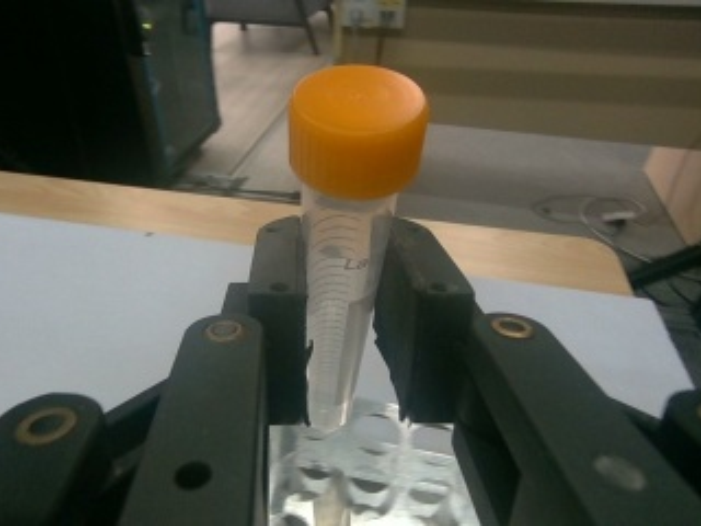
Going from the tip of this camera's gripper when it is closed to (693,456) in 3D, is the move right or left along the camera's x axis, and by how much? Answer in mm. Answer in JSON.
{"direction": "right", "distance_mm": 41}

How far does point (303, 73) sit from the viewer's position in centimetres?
292.7

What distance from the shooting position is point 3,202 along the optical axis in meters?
0.47

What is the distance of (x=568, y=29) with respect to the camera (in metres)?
1.25

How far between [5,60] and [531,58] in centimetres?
138.4

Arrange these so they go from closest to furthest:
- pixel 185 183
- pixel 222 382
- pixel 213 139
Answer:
pixel 222 382, pixel 185 183, pixel 213 139

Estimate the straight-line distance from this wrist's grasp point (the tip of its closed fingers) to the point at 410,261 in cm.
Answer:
3.3

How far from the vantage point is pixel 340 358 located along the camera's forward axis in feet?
0.33

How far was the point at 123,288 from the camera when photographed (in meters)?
0.35

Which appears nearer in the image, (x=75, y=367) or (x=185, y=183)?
(x=75, y=367)

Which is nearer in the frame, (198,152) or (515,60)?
(515,60)

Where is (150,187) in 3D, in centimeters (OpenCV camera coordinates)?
(-69.7, -26.3, 159.6)

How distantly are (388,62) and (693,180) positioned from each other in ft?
3.35

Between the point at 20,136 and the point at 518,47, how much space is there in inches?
55.12

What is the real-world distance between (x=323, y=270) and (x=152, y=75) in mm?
1642

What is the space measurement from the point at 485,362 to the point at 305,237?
3.3 centimetres

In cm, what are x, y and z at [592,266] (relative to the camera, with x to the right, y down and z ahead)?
(20.3, 0.3, 42.2)

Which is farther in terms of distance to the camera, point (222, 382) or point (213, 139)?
point (213, 139)

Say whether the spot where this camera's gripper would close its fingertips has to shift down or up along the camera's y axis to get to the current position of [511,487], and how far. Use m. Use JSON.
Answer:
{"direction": "down", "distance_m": 0.025}

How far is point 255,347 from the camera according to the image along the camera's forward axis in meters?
0.07

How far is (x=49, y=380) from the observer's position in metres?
0.28

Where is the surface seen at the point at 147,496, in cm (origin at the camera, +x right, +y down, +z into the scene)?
(-2.0, 2.3, 4.4)

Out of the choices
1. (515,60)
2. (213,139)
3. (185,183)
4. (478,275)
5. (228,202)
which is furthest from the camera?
(213,139)

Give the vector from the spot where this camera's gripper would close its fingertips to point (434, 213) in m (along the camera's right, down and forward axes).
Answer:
(0.286, -0.176, 1.559)

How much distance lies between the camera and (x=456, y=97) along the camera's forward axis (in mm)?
1405

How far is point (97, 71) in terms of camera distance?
1312mm

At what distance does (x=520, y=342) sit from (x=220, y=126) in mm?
2194
